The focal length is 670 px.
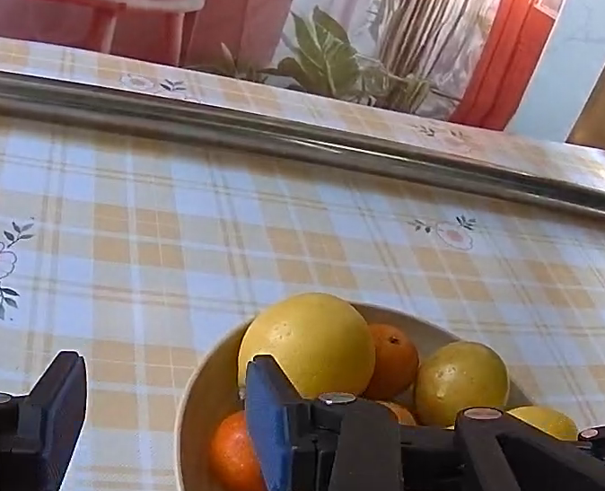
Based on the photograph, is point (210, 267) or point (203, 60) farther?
point (203, 60)

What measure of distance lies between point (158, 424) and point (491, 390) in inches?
5.94

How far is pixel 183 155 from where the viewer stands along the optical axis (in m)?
0.439

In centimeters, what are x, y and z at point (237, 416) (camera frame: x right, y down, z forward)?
(-2.3, 6.6, 25.2)

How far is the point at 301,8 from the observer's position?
33.33 inches

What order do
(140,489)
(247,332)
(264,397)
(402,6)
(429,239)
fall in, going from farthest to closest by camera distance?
(402,6)
(429,239)
(247,332)
(140,489)
(264,397)

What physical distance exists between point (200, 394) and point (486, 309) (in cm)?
23.5

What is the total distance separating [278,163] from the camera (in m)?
0.471

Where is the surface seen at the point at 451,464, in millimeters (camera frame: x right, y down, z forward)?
(24, 33, 97)

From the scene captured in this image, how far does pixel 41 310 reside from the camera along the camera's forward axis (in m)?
0.294

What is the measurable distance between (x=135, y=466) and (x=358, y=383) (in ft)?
0.321

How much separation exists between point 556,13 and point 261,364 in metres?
0.925

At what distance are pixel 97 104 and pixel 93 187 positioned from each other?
0.068 metres

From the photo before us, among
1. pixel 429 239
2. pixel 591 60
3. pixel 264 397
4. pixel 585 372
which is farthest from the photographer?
pixel 591 60

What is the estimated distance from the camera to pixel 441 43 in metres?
0.899

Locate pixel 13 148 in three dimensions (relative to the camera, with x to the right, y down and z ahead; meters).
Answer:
(-0.175, -0.059, 0.379)

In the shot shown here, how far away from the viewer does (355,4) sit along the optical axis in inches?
33.56

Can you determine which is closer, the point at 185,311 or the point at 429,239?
the point at 185,311

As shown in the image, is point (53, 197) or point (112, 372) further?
point (53, 197)

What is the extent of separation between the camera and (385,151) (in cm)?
49.5

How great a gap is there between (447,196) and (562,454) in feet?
1.478

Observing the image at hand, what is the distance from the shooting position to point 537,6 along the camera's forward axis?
0.884 meters

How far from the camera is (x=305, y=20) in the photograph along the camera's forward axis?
85.9cm
